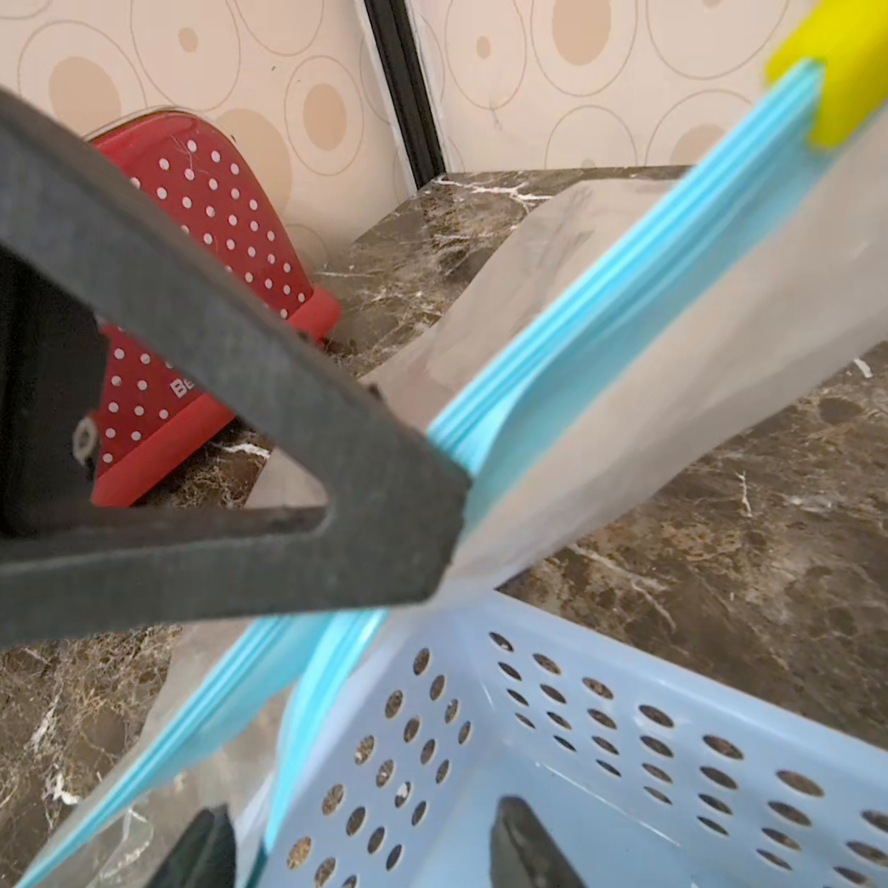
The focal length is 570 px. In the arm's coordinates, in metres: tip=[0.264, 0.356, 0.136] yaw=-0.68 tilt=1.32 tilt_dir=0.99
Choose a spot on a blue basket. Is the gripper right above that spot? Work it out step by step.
Blue basket: pixel (808, 879)
Going straight down, the gripper lands at: (364, 831)
Gap right in the picture ≈ 0.083 m
Gap up in the picture ≈ 0.013 m, ignoring height (the point only appears below the landing spot because of the viewpoint)
Picture right, in the arm's axes = (cos(yaw), sin(yaw)) = (cos(-0.68), sin(-0.68)) = (0.778, -0.629)
Picture up, in the arm's axes = (-sin(yaw), cos(yaw)) = (0.629, 0.778)
Move = gap right · picture right + gap up · picture up = 0.083 · (0.778, -0.629) + 0.013 · (0.629, 0.778) = (0.073, -0.042) m
Target = tip + move = (0.264, 0.356) + (0.073, -0.042) = (0.337, 0.314) m
Length of the move = √(0.073² + (-0.042)²) = 0.084 m
Lined up (within 0.02 m)? 0.084 ≥ 0.02, so no
